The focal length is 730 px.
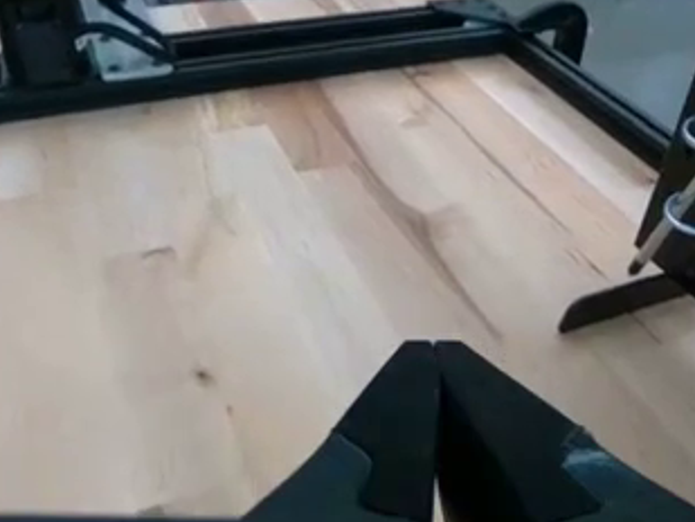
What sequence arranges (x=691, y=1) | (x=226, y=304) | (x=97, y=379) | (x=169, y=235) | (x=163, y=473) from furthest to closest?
(x=691, y=1) → (x=169, y=235) → (x=226, y=304) → (x=97, y=379) → (x=163, y=473)

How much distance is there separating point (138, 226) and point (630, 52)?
2568 mm

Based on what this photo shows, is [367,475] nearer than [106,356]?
Yes

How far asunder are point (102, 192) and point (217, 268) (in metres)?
0.105

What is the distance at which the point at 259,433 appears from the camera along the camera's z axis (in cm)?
31.0

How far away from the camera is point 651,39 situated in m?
2.691

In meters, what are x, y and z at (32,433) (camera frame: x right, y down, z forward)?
(-0.131, 0.071, 0.306)

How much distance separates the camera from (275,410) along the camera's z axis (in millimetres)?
319

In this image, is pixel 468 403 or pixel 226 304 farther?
pixel 226 304

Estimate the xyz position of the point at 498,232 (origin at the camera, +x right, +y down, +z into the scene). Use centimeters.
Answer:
(8.8, -1.6, 42.1)

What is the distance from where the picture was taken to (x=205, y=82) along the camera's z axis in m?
0.538

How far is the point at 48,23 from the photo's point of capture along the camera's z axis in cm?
48.1

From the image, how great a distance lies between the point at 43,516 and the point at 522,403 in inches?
2.23

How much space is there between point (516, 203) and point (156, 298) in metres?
0.220

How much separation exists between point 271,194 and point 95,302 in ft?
0.415

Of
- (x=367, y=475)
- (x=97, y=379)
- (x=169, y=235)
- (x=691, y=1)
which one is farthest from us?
(x=691, y=1)

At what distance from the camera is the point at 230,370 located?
13.21 inches

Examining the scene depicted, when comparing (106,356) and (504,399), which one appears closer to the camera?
(504,399)

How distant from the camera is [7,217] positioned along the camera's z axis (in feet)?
1.375

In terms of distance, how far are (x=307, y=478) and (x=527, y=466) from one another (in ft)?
0.067

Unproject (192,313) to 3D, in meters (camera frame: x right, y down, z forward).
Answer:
(-0.077, 0.026, 0.363)

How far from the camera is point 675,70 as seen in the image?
8.175ft

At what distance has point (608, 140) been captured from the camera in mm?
509
